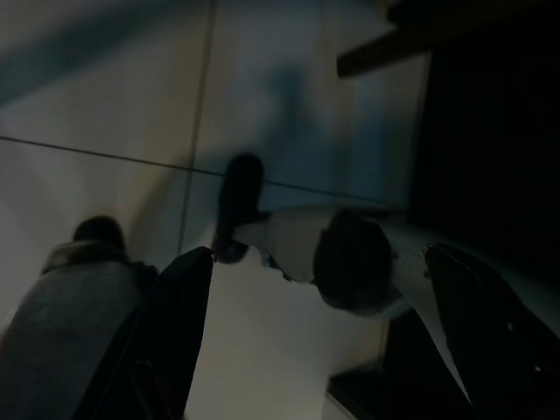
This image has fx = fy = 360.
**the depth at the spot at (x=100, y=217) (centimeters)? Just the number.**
54.6

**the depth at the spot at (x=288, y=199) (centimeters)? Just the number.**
64.8

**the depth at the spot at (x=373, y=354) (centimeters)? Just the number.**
80.9

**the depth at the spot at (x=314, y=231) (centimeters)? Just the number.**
31.0

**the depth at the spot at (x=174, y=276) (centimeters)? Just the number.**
8.6

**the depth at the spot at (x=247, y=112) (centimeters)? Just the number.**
61.6

